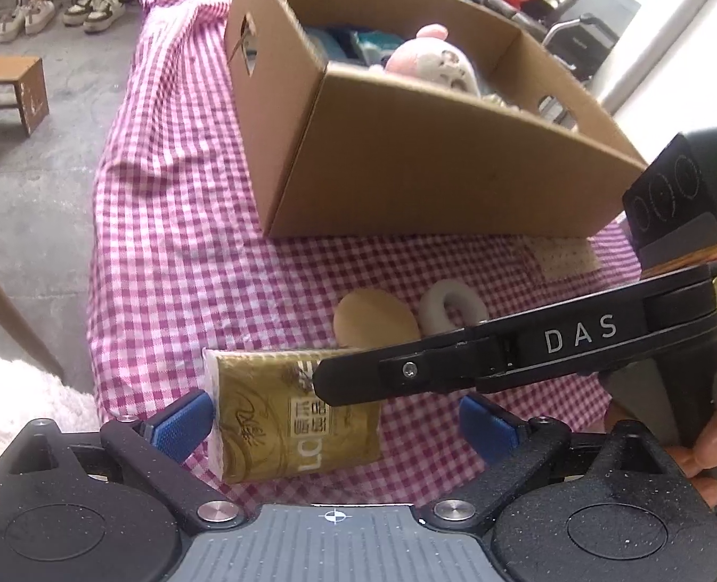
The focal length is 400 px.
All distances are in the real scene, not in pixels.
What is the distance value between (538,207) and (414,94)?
0.177 m

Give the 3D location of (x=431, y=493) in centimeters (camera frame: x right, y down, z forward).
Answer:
(4.0, 10.6, 18.9)

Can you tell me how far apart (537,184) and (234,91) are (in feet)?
0.801

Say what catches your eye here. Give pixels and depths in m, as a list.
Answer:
- cardboard box (441, 165): 0.213 m
- gold tissue pack (283, 425): 0.143 m
- pink plush toy (428, 58): 0.295 m

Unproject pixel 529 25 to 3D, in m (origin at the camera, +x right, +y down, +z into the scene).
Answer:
(0.565, -0.861, 0.997)

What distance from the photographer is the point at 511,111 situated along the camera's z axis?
0.634 feet

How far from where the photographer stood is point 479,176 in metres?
0.233

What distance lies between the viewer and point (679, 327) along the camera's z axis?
7.7 cm

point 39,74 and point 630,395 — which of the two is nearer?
point 630,395

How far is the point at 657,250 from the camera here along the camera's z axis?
0.141m

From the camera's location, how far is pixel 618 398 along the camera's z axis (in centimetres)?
12.6

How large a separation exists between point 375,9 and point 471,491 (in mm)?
451

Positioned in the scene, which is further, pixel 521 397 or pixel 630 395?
pixel 521 397

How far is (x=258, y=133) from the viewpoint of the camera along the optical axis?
0.223m

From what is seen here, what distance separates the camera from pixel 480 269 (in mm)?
289

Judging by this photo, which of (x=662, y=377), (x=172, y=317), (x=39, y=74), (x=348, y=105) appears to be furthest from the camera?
(x=39, y=74)

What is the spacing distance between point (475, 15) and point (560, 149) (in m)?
0.292

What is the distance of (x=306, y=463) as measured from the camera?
0.147 metres
